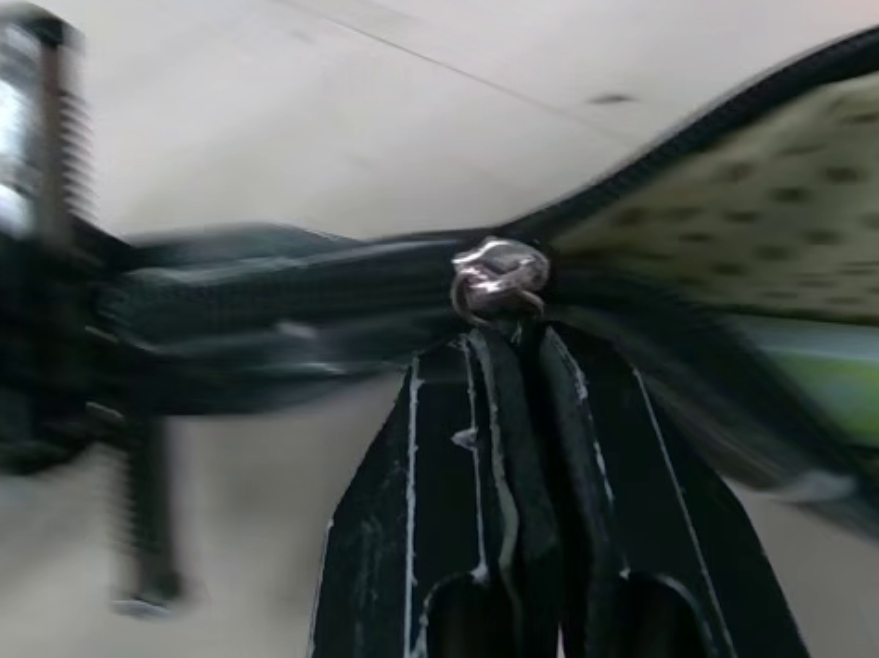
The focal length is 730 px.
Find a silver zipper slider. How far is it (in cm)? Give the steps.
Position in the image: (501, 275)
Edge pixels: (453, 280), (547, 280)
Size in the image = 547 - 453 = 94 px
Physical size ~ 1.2 cm
Depth = focal length * physical size / size in the image = 730 * 1.2 / 94 = 9.3 cm
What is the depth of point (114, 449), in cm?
13.4
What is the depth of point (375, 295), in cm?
9.7
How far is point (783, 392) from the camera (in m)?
0.091
